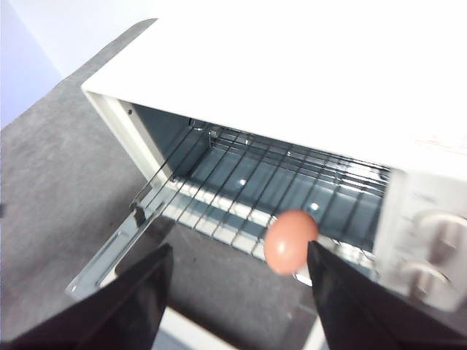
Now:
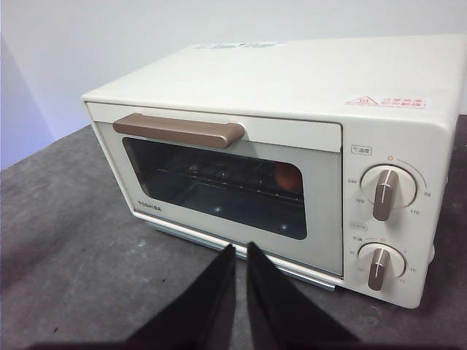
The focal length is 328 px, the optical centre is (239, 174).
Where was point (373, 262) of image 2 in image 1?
[417, 287]
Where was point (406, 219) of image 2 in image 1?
[461, 258]
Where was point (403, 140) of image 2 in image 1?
out of view
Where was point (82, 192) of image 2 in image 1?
[97, 153]
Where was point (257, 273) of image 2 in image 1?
on the gripper
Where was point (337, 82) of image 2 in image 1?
[396, 92]
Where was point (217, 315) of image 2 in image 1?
on the gripper
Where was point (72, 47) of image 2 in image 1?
out of view
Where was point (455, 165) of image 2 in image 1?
out of view
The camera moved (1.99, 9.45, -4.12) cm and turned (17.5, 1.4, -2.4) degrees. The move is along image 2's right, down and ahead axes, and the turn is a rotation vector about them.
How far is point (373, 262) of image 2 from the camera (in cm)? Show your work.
Same point in image 1: (417, 287)
Lens distortion: small
Without the rotation = (417, 287) rotated by (-17.5, -1.4, 2.4) degrees = (429, 423)
Disparity in y = 423 - 262 = 161 px
Pixels from centre = 423 - 174 = 249 px
Depth = (focal length * move down - pixels from centre * move ahead) / disparity = (328 * 9.45 - 249 * (-4.12)) / 161 = (3099.6 - (-1025.88)) / 161 = 4125.48 / 161 = 25.6 cm
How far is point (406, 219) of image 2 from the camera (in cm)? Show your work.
Same point in image 1: (461, 258)
Lens distortion: small
Without the rotation = (461, 258) rotated by (-17.5, -1.4, 2.4) degrees = (474, 386)
Disparity in y = 386 - 219 = 167 px
Pixels from centre = 386 - 174 = 212 px
Depth = (focal length * move down - pixels from centre * move ahead) / disparity = (328 * 9.45 - 212 * (-4.12)) / 167 = (3099.6 - (-873.44)) / 167 = 3973.04 / 167 = 23.8 cm
